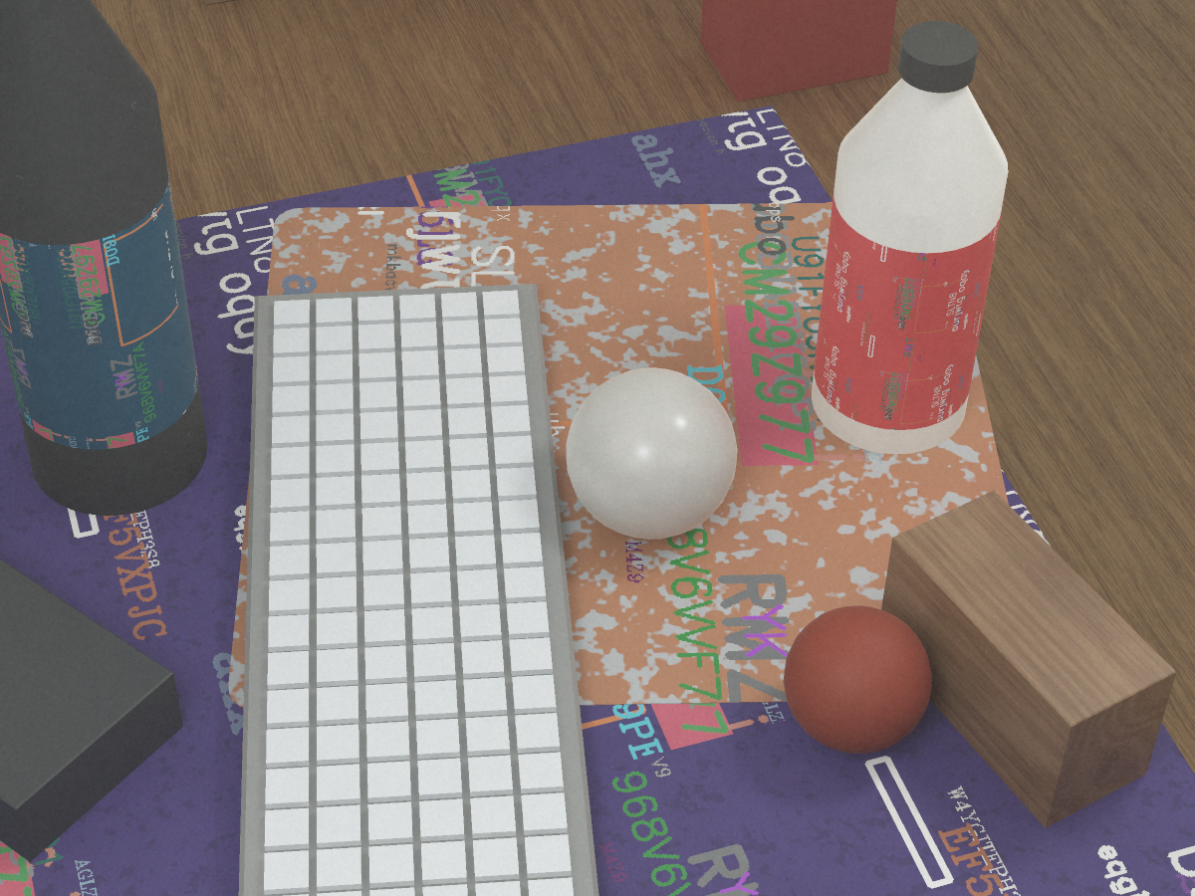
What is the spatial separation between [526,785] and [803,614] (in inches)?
5.95

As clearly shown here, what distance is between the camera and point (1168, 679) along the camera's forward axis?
863 mm

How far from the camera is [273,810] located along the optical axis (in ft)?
2.846

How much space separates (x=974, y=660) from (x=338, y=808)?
0.806 ft

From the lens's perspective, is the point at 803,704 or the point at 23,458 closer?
the point at 803,704

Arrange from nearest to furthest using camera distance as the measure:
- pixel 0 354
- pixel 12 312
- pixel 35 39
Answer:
pixel 35 39, pixel 12 312, pixel 0 354

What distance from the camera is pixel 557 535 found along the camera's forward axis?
38.27 inches

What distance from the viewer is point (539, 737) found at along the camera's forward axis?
0.894m

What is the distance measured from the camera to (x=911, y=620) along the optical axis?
3.017 ft

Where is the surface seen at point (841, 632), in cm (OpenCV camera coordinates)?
(9.2, 7.0, 88.2)

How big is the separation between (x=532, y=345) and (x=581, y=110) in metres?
1.687

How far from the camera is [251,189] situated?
2592mm

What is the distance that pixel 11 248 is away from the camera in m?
0.896

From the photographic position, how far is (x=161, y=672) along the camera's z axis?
89.1cm

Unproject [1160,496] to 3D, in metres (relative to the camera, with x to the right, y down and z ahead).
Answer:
(0.549, 0.047, 2.281)

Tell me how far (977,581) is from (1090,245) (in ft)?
5.653

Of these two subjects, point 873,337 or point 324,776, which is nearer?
point 324,776
